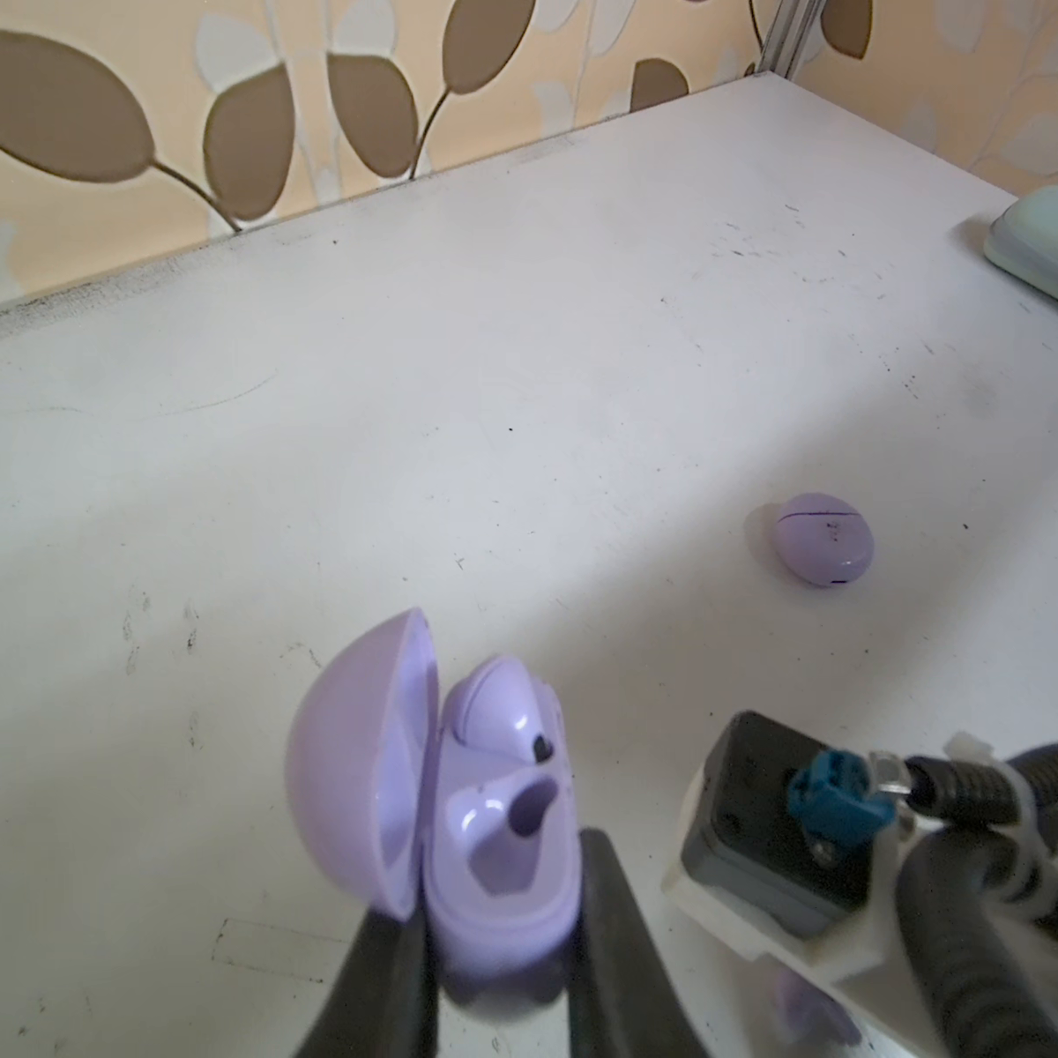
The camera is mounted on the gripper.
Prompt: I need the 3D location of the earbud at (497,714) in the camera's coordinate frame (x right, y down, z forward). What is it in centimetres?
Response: (-0.1, 2.7, 9.2)

